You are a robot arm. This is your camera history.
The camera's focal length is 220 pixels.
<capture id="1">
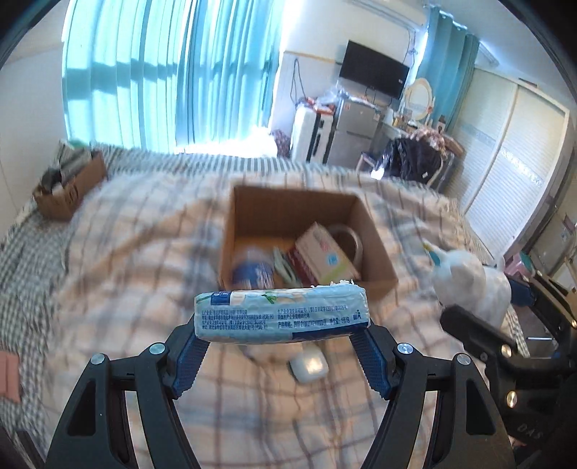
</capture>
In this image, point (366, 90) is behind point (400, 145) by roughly 53 centimetres.
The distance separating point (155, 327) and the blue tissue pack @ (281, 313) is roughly 20 centimetres.
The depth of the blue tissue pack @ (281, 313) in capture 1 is 8 centimetres.
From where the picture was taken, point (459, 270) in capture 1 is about 9 centimetres away.
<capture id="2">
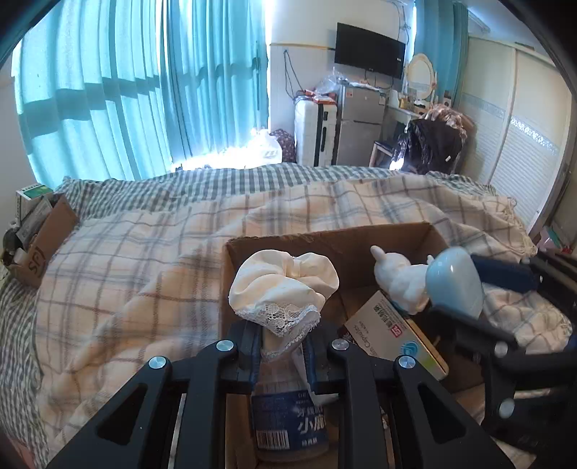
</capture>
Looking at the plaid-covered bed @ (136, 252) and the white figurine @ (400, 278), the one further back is the plaid-covered bed.
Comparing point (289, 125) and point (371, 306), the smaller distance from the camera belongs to point (371, 306).
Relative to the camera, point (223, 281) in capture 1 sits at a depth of 22 centimetres.
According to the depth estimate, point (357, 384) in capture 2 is 6 centimetres from the camera.
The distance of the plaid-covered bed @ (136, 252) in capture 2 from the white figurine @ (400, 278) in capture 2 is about 32 centimetres.
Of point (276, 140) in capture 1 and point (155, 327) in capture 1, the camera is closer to point (155, 327) in capture 1.
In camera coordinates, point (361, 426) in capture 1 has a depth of 19 centimetres.
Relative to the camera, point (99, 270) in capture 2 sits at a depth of 22 centimetres.
